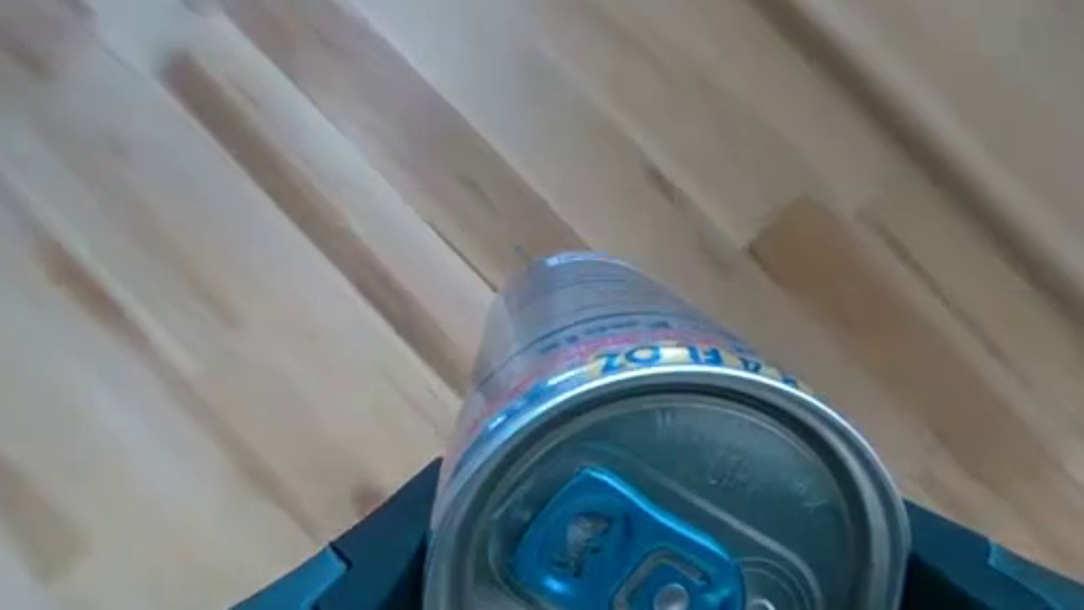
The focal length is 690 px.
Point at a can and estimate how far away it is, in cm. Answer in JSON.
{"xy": [666, 551], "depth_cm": 7.4}
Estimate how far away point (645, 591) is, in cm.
7.4
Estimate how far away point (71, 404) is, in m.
0.341
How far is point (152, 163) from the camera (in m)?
0.331
